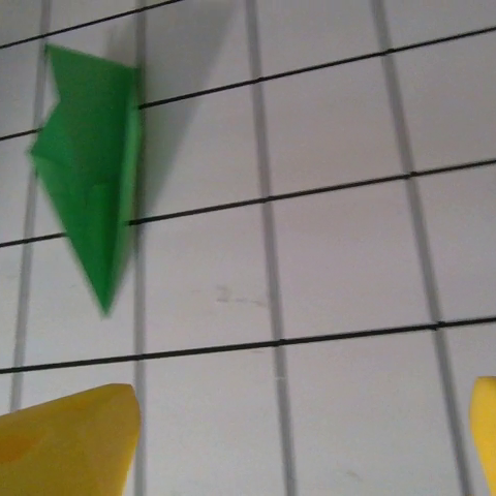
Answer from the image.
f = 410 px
does the thin bright green paper sheet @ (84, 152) fall within 10 centimeters of gripper tips
=> No.
